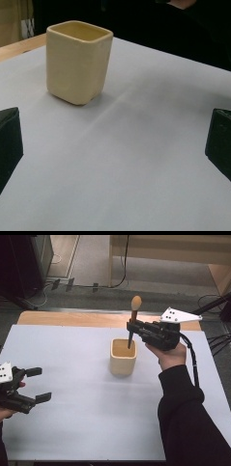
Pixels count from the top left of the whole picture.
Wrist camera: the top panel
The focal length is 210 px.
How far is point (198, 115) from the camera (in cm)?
37.3
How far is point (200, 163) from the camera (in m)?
0.285
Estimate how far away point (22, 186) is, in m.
0.226
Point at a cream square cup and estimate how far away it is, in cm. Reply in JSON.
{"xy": [78, 63], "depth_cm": 29.7}
